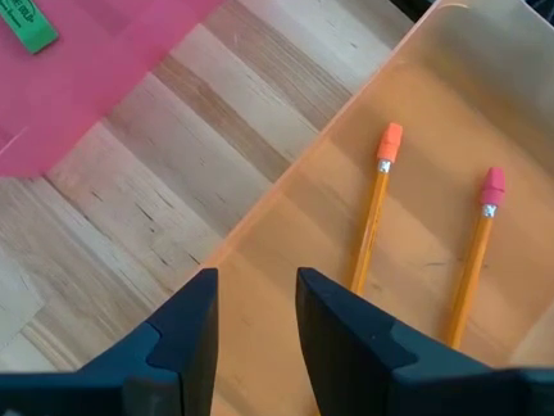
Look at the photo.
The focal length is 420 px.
Gripper frame: the green eraser seen at (21, 13)'s up/down offset from the tool axis, in m?
Offset is 0.081 meters up.

How far must the jaws travel forward to reach the level of the orange bin seen at (523, 123), in m?
About 0.160 meters along the axis.

What planar move lines the claw up with the orange bin seen at (523, 123), no forward motion, in m?
About 0.172 meters to the right and 0.019 meters up.

